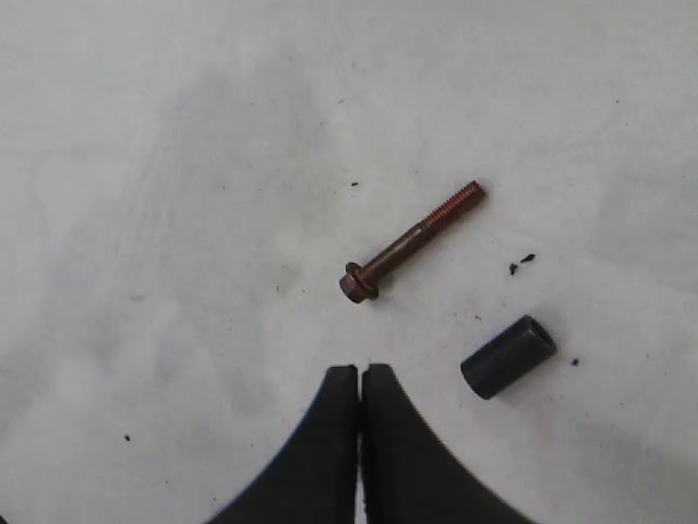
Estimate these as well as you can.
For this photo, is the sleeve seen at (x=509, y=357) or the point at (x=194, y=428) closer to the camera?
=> The sleeve seen at (x=509, y=357)
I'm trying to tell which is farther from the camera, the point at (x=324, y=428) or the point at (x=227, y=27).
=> The point at (x=227, y=27)
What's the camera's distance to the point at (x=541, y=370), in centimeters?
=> 20.8 cm
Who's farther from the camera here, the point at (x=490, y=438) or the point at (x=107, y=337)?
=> The point at (x=107, y=337)
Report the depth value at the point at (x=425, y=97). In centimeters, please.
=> 22.0 cm
